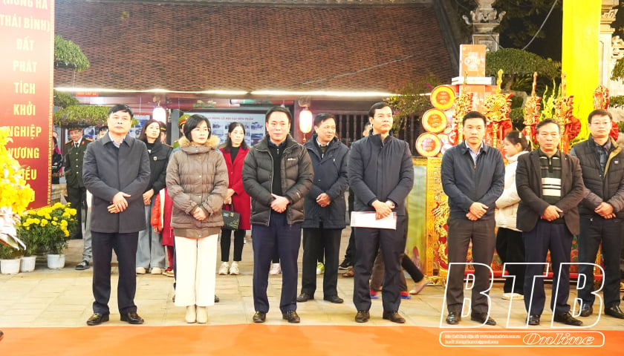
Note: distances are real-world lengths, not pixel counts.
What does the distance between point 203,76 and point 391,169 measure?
8944 millimetres

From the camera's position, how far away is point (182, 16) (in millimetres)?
15047

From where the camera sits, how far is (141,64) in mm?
13727

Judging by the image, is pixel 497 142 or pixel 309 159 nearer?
pixel 309 159

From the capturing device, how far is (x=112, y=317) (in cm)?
527

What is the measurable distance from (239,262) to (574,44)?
461cm

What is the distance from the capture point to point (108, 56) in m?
13.8

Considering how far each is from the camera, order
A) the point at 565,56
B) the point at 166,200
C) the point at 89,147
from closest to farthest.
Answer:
the point at 89,147 → the point at 166,200 → the point at 565,56

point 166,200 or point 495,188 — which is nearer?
point 495,188

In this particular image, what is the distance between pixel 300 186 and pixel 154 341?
5.01ft

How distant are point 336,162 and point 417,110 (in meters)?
6.59

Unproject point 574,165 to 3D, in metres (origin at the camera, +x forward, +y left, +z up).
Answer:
(5.37, -1.98, 0.09)

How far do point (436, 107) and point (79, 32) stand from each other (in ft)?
30.4

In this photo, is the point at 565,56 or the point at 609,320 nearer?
the point at 609,320

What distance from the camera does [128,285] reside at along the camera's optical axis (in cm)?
514

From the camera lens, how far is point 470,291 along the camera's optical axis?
6.39 m

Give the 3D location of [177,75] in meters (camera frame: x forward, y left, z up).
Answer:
(13.62, 2.57, 1.97)

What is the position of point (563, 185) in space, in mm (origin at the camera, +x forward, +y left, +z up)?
(5312, -1878, -58)

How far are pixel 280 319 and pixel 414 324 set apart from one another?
980mm

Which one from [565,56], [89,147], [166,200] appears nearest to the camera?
[89,147]

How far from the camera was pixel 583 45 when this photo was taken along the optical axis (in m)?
8.23

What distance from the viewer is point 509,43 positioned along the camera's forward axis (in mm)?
14812

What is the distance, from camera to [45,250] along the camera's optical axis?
7469 mm
